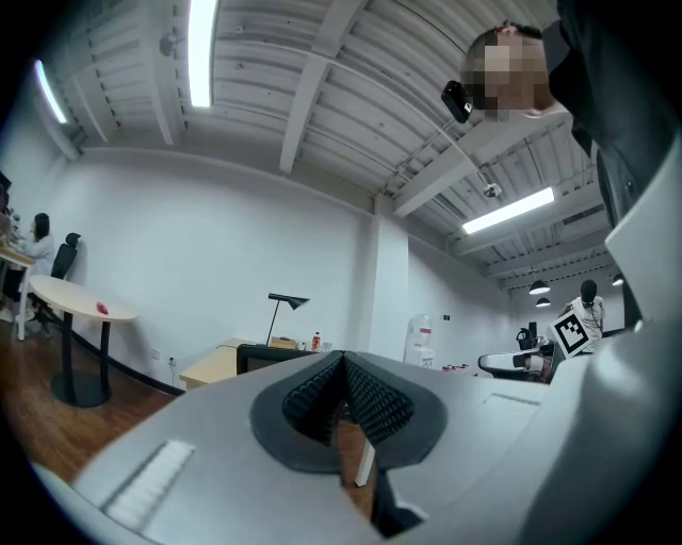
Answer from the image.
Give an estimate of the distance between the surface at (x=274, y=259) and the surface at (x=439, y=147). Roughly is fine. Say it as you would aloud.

Two hundred thirty-three centimetres.

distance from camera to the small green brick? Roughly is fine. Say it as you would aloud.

Can't see any small green brick.

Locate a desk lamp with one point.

(x=289, y=301)

